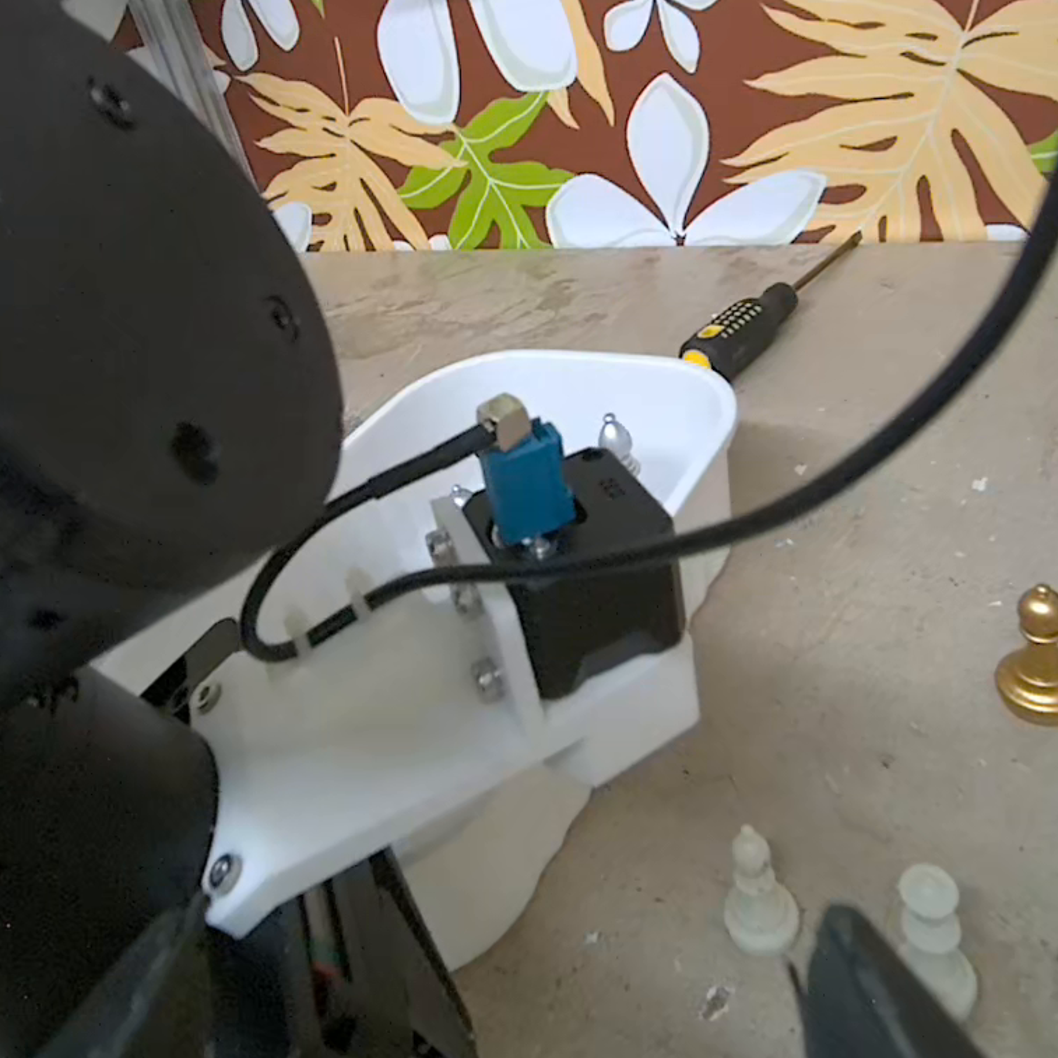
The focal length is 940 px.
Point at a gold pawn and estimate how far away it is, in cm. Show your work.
Position in the image: (1041, 681)
Endpoints: (1018, 602), (1055, 724)
Size in the image = sqrt((1055 - 1018)^2 + (724 - 602)^2) = 127 px
Physical size ≈ 3.7 cm
Distance = focal length * physical size / size in the image = 940 * 3.7 / 127 = 27.4 cm
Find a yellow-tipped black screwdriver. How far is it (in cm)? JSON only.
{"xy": [744, 326], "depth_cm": 49.0}
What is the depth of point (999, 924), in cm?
24.2
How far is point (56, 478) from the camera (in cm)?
7.2
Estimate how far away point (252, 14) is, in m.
0.832
